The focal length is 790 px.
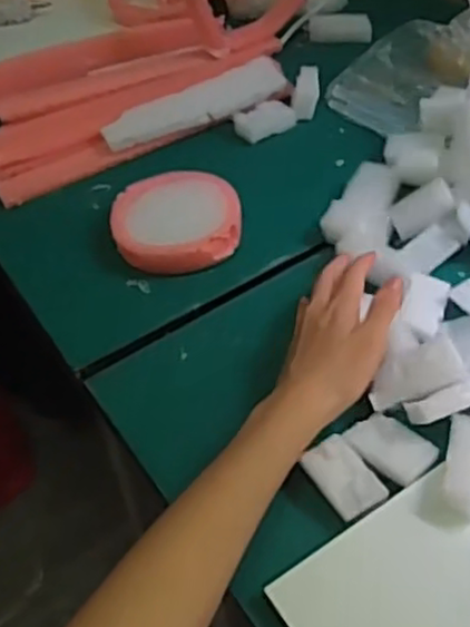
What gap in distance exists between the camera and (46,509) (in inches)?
52.14

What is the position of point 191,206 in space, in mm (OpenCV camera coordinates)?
(-33, -82, 603)

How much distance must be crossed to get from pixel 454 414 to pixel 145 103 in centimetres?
41.7

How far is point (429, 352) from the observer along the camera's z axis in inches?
19.08

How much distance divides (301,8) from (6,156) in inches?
13.99

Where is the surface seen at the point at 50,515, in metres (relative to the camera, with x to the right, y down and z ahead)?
(-0.290, 0.317, 1.325)

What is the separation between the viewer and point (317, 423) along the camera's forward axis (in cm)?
45.5

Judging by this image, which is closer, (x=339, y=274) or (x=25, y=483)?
(x=339, y=274)

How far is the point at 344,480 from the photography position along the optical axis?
0.458 m

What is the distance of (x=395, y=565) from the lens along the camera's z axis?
0.427 m

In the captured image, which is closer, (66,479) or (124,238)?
(124,238)

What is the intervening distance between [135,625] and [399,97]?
1.761ft

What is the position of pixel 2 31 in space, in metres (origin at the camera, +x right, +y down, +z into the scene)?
(-0.254, -0.309, 0.862)

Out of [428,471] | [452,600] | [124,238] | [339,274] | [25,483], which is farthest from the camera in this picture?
[25,483]

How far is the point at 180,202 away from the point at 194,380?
147 millimetres

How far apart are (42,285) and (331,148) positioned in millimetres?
273

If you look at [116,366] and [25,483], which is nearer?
[116,366]

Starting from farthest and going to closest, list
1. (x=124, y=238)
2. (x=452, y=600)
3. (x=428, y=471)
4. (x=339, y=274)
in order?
(x=124, y=238) > (x=339, y=274) > (x=428, y=471) > (x=452, y=600)

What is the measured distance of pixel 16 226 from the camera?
64.2 cm

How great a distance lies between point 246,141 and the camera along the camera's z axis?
2.306 feet

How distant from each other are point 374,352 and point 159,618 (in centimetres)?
19.9

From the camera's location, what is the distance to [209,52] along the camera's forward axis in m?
0.767

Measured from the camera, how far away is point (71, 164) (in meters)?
0.680
